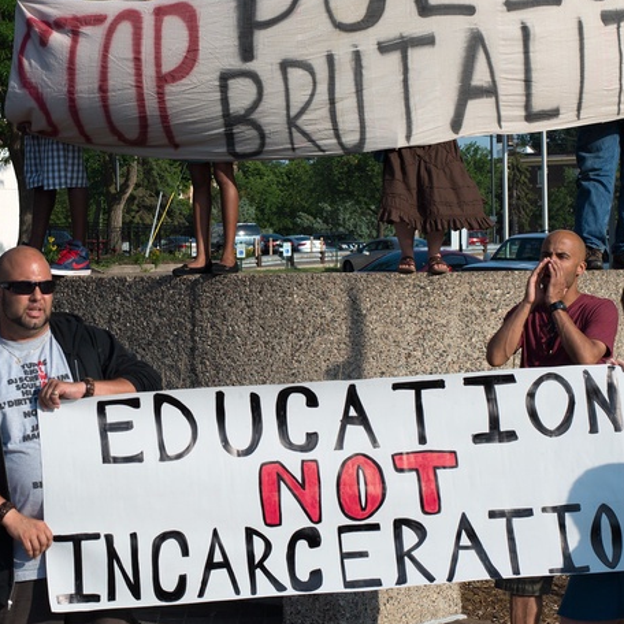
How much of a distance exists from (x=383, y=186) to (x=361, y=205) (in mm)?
68709

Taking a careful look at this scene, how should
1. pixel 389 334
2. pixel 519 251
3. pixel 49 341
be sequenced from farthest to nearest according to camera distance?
pixel 519 251, pixel 389 334, pixel 49 341

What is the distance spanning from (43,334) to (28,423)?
0.26 m

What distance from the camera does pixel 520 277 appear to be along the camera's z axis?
6.05 meters

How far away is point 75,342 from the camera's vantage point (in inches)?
157

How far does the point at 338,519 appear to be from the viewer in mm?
4227

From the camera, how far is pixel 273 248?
60.4 m

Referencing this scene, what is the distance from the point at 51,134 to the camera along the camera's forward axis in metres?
6.70

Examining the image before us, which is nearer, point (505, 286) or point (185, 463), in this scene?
point (185, 463)

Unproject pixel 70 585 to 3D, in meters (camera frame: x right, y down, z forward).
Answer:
(-0.71, 0.80, 3.90)

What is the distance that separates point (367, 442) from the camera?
4258 millimetres

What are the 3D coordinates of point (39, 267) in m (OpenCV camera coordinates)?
(-0.78, -0.13, 3.79)

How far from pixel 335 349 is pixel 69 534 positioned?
2119 mm

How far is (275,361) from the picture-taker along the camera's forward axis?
5.91m

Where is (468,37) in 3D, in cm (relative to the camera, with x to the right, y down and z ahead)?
(74, -129, 621)

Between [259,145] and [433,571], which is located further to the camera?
[259,145]

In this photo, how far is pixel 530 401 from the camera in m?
4.27

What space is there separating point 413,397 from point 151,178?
51.9m

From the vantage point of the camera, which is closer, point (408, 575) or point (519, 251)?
point (408, 575)

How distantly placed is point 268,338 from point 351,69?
1348 millimetres

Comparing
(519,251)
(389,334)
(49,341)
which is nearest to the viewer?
(49,341)

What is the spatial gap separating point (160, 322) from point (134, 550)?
219 cm

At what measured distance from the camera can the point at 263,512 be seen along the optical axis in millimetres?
4191
